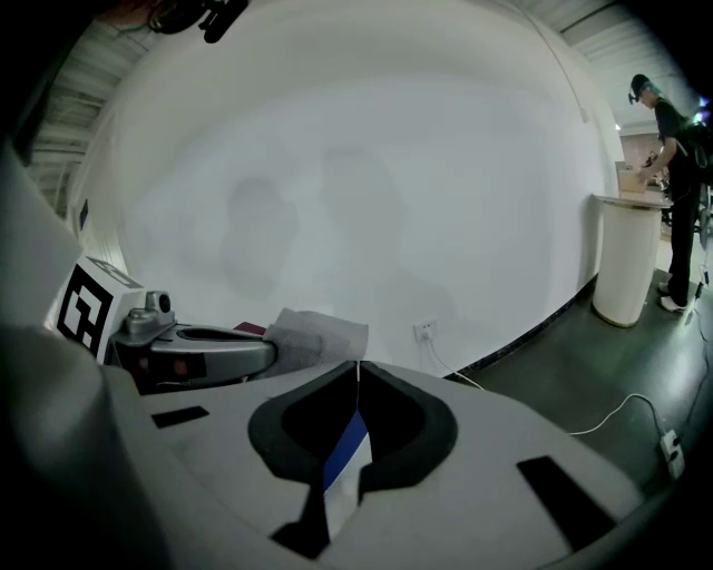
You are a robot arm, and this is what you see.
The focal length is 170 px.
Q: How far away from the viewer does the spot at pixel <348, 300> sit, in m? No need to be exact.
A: About 0.55 m
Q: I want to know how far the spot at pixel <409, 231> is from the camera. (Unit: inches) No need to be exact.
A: About 20 in
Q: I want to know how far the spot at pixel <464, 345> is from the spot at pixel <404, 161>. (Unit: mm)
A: About 753 mm
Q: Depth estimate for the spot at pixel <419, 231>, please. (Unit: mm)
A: About 498 mm
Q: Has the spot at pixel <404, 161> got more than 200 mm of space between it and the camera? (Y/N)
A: Y
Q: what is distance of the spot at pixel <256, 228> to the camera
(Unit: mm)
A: About 463 mm
